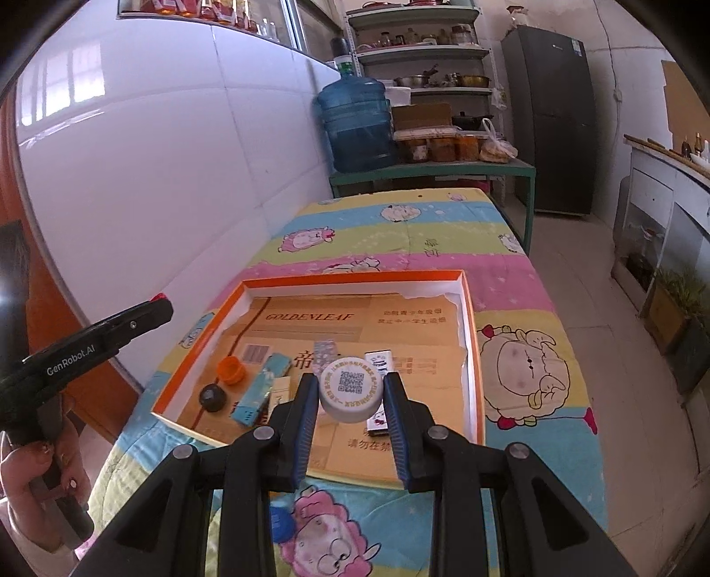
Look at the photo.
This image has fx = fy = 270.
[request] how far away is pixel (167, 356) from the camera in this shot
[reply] 325 millimetres
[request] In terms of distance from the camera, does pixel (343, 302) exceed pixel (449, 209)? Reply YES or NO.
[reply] NO
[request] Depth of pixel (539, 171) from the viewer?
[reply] 1400 millimetres
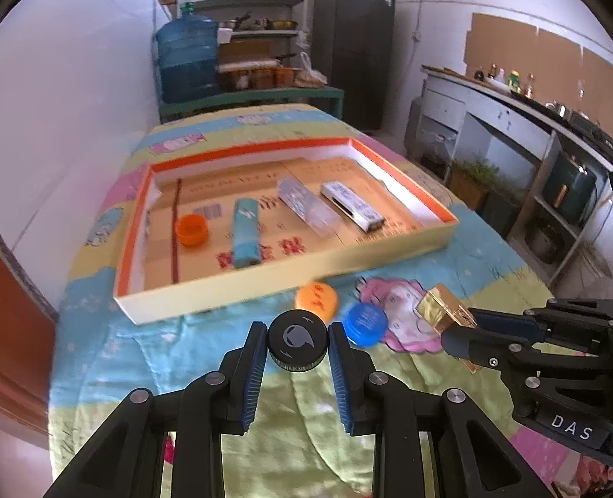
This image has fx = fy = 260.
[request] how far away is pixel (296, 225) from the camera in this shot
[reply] 246 millimetres
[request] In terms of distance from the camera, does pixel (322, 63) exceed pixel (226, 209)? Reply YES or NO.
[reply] YES
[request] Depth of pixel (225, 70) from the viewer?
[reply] 863 millimetres
